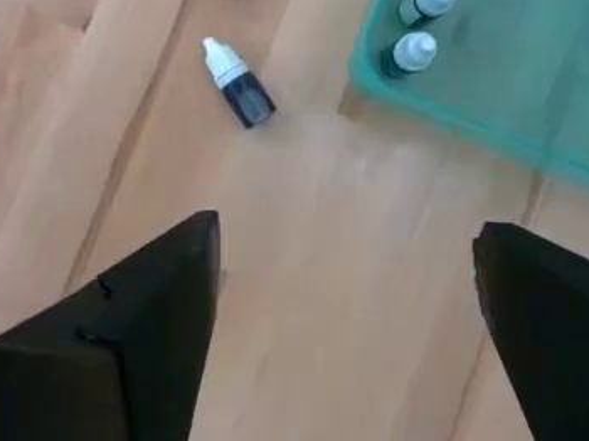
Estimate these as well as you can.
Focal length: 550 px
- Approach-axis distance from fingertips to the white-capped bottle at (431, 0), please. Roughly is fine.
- 17 cm
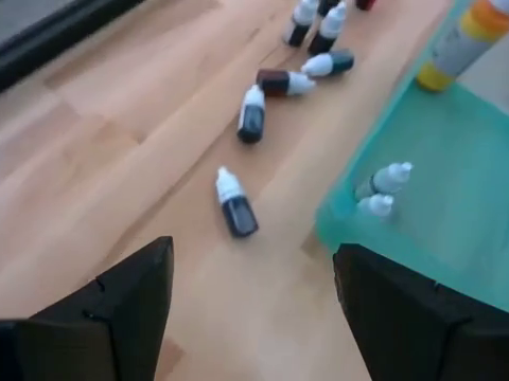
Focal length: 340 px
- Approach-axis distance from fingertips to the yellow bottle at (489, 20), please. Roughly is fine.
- 19 cm
